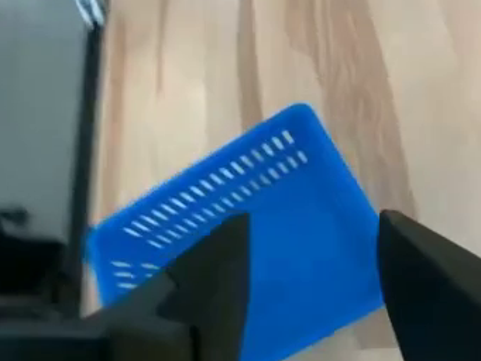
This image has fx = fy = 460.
Prompt: Work out how far the gripper fingertips are from the blue basket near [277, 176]. Round it.
Response: Around 19 centimeters

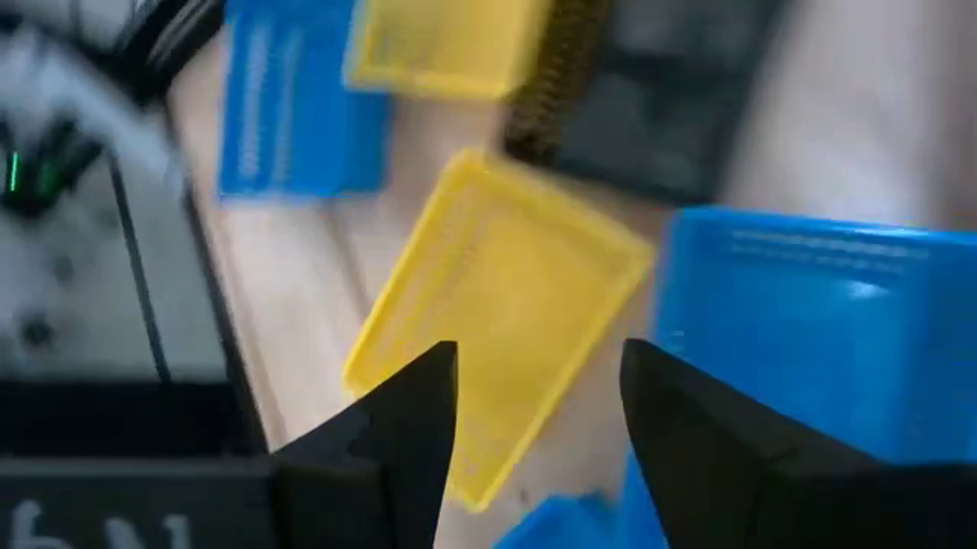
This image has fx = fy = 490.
Prompt: Work out how far the gripper fingertips are from the yellow basket near [521, 272]. Round it.
Response: Around 19 centimeters

